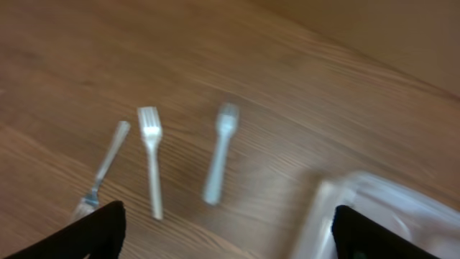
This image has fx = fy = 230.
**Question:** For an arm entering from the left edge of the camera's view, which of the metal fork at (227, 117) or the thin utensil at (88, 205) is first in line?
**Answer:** The thin utensil.

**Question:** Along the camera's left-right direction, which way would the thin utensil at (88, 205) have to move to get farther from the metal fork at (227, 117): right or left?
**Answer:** Left.

